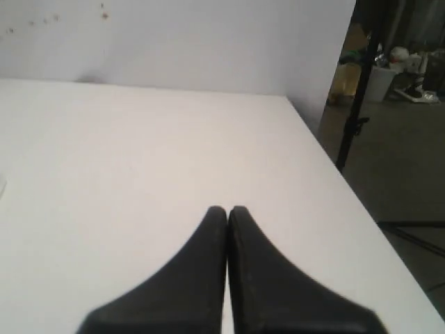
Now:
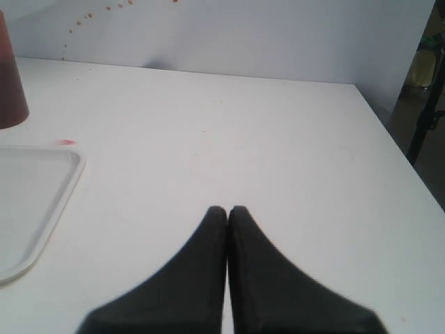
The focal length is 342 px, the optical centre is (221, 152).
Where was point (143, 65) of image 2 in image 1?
[73, 80]
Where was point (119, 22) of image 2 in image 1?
[44, 36]
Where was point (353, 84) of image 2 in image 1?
[285, 96]
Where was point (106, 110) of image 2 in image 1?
[30, 128]
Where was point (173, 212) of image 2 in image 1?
[103, 233]
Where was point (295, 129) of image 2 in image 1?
[230, 140]
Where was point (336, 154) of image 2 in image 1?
[268, 163]
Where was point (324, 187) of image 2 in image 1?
[257, 196]
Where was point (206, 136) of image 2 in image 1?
[140, 151]
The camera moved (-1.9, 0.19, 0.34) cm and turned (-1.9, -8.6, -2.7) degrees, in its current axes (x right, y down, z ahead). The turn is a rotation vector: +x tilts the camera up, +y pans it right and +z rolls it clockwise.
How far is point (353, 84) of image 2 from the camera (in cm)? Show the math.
Same point in image 1: (285, 96)
Lens distortion: small
Without the rotation = (285, 96) rotated by (1.9, 8.6, 2.7) degrees = (344, 86)
Disparity in x = 344 - 353 = -9 px, too small to triangulate
Depth by eye: about 73.4 cm
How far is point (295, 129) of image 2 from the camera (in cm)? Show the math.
Same point in image 1: (230, 140)
Lens distortion: small
Without the rotation = (230, 140) rotated by (1.9, 8.6, 2.7) degrees = (283, 130)
Disparity in x = 283 - 295 = -12 px
Pixels from centre = 283 - 221 = 62 px
Depth = (focal length * move right - pixels from centre * move ahead) / disparity = (342 * (-1.9) - 62 * 0.34) / (-12) = (-649.8 - 21.08) / (-12) = -670.88 / (-12) = 55.9 cm
